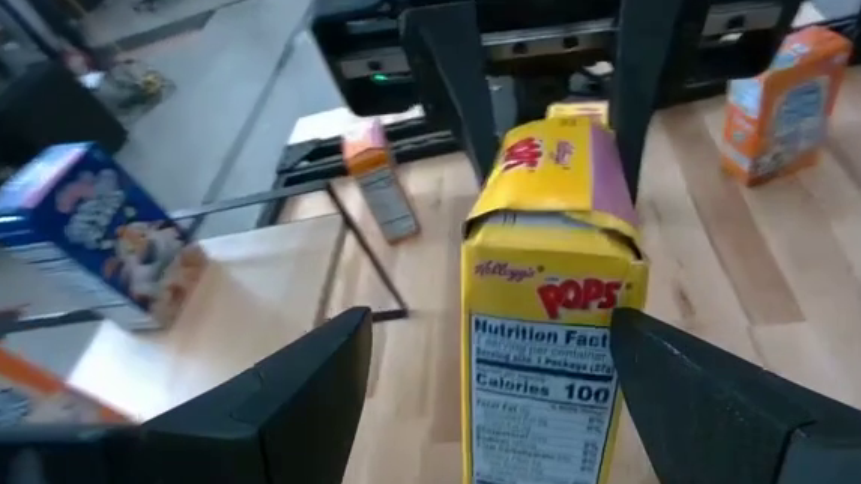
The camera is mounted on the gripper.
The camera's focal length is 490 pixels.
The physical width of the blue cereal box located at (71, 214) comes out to 8.0 centimeters.
